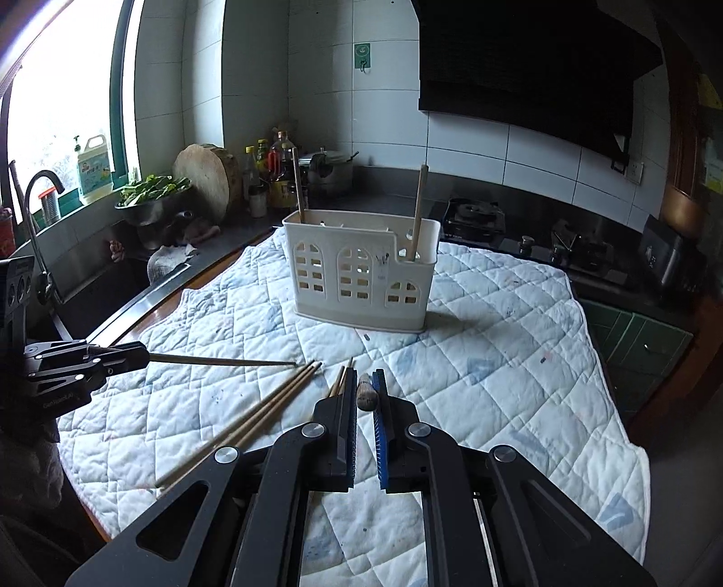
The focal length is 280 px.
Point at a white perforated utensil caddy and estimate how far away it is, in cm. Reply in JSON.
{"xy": [350, 274], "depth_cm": 34.2}
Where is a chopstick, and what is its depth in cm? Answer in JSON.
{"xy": [262, 406], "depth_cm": 27.3}
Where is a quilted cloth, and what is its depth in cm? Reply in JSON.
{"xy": [503, 365], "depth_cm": 32.4}
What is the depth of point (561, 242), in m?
0.775
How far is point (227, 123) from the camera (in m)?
0.767
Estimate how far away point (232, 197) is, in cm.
74.3
